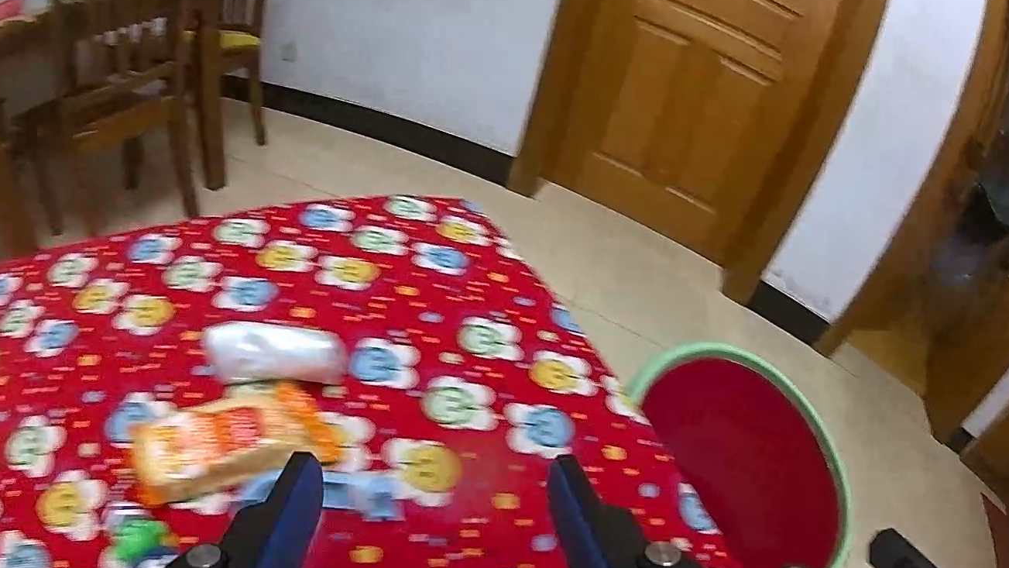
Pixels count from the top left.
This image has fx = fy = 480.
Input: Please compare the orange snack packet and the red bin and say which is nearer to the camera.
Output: The orange snack packet.
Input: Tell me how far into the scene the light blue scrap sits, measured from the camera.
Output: ~20.1 cm.
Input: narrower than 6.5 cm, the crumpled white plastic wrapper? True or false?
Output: True.
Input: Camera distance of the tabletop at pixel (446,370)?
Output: ~28.0 cm.
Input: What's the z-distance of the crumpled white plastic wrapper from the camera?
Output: ~23.5 cm.
